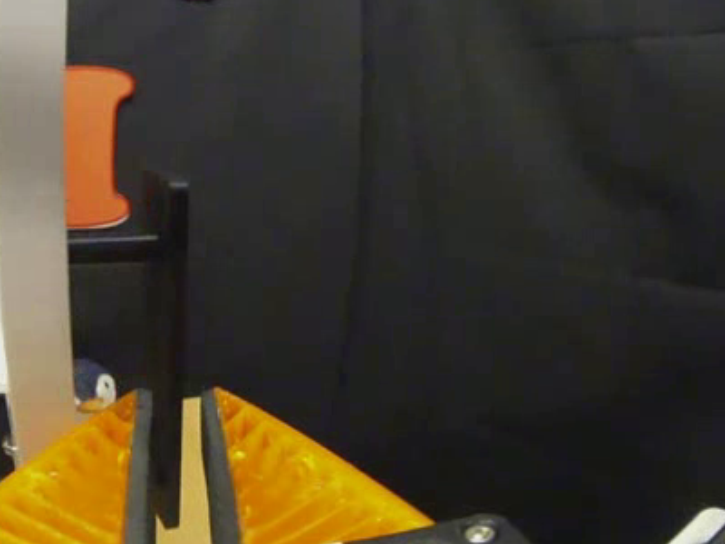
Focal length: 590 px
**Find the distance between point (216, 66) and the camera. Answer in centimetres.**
95.6

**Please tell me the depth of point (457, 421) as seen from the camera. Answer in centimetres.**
110.2

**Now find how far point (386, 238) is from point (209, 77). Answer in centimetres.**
48.8

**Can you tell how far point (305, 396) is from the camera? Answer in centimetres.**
124.6

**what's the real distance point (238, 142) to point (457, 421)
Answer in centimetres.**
72.6

